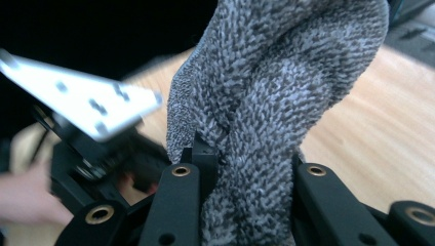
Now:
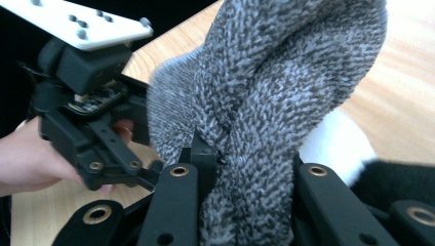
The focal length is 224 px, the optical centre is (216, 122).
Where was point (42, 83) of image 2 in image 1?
moved
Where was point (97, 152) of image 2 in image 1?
hidden
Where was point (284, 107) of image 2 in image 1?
moved
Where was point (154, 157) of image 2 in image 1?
[154, 190]
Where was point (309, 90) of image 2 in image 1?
moved
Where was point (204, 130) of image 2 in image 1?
moved
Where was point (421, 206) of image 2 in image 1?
on the gripper
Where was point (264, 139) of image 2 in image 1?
moved
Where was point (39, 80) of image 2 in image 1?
moved
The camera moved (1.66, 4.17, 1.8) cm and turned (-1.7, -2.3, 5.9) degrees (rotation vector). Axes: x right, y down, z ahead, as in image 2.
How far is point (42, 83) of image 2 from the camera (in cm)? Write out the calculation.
In image 1: it moved, so can't triangulate
Depth by eye ≈ 15.4 cm
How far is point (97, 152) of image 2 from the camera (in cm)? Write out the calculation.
In image 1: hidden, so can't triangulate
Depth by eye ≈ 14.8 cm
